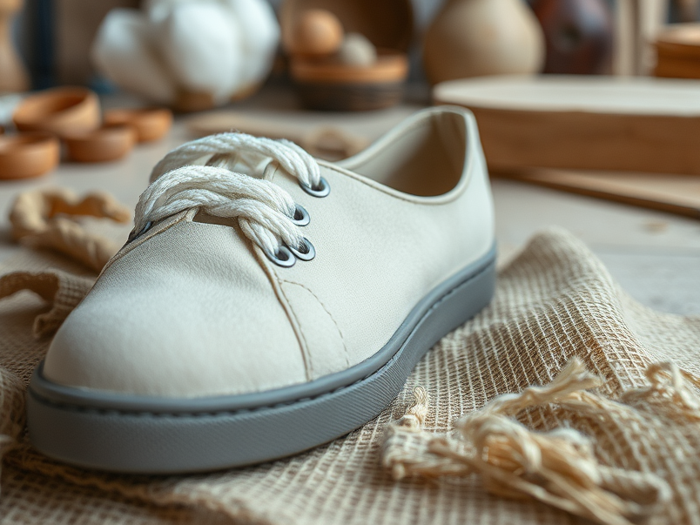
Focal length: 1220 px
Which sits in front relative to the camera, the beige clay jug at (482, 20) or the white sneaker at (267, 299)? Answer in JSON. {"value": "white sneaker"}
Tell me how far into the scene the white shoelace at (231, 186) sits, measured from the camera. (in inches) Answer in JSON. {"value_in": 21}
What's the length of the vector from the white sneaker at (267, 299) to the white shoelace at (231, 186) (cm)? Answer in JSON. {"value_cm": 6}
